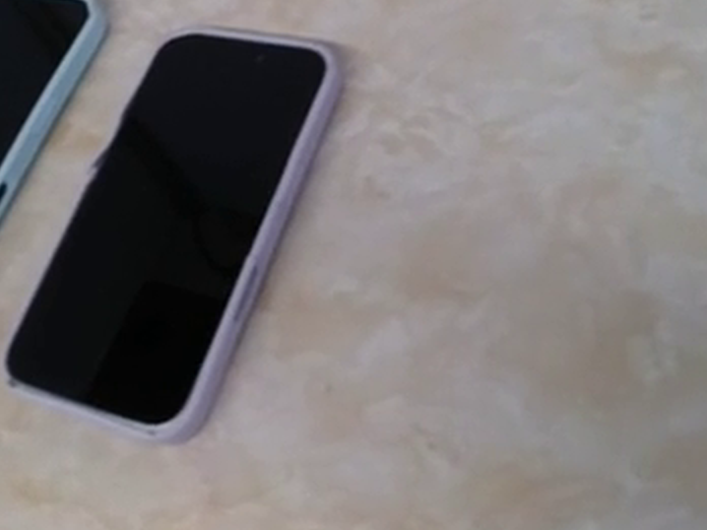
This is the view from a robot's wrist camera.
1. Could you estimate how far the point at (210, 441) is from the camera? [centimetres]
31.5 centimetres
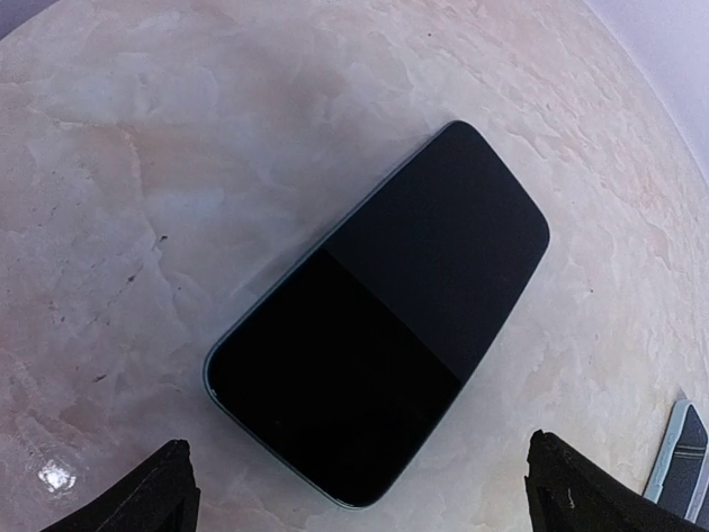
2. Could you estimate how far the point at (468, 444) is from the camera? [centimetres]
13.8 centimetres
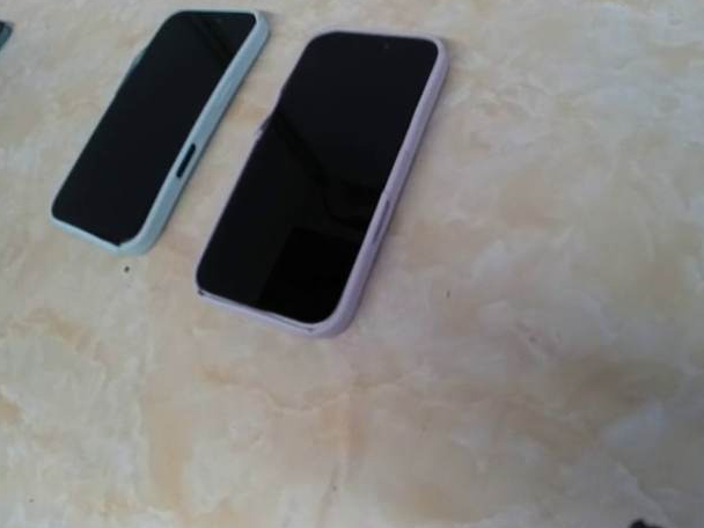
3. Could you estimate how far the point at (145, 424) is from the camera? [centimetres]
24.3 centimetres
